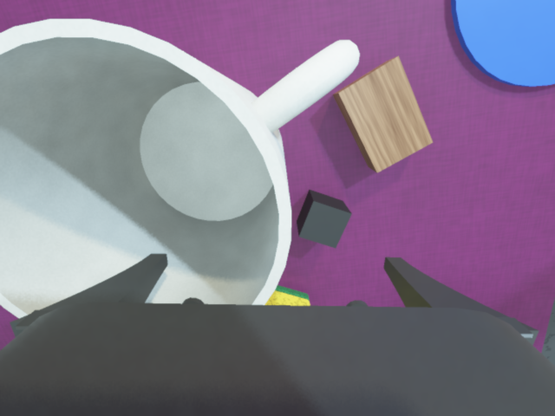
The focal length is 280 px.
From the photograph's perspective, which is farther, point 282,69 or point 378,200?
point 378,200

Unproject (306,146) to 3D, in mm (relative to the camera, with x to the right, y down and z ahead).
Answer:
(17, -37, 163)

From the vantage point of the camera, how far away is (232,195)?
16.9cm

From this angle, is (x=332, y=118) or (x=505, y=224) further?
(x=505, y=224)

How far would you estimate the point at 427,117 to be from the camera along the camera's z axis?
0.157 m

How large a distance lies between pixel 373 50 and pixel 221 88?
123 mm

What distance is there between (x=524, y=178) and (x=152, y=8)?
0.233 m

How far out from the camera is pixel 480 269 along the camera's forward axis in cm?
19.2

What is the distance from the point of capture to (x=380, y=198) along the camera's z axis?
0.571 ft

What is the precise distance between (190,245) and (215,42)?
0.107 metres

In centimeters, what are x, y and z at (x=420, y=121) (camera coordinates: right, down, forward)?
(7.4, -4.5, 14.3)

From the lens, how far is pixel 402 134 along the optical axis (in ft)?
0.475

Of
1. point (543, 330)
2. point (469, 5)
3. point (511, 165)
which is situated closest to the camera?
point (469, 5)

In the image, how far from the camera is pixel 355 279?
0.195 metres

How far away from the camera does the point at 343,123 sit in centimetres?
15.8

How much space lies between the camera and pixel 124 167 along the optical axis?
0.472ft

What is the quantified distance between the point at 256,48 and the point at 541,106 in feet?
0.534
